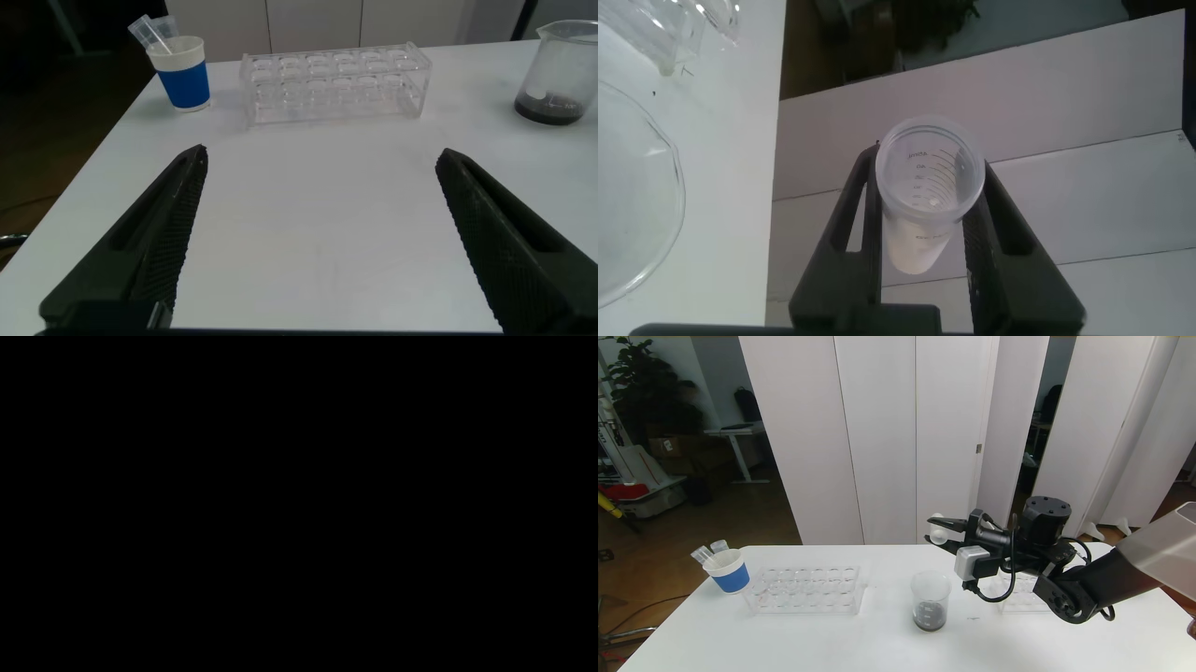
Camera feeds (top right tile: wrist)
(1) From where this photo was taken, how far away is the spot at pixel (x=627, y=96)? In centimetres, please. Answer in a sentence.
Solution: In camera coordinates, the spot at pixel (x=627, y=96) has a depth of 22.0 cm.
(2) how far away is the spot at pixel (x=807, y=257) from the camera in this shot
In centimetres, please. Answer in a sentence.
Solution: The depth of the spot at pixel (x=807, y=257) is 116.8 cm.
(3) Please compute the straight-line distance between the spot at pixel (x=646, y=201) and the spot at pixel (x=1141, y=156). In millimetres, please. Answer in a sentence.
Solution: Taking depth into account, the spot at pixel (x=646, y=201) and the spot at pixel (x=1141, y=156) are 1385 mm apart.
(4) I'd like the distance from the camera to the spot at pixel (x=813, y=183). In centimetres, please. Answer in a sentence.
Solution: Seen from the camera, the spot at pixel (x=813, y=183) lies at a depth of 126.8 cm.
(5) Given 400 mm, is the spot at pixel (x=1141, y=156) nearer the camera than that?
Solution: no
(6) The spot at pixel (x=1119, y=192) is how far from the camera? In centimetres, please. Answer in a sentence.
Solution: The spot at pixel (x=1119, y=192) sits 106.0 cm from the camera.
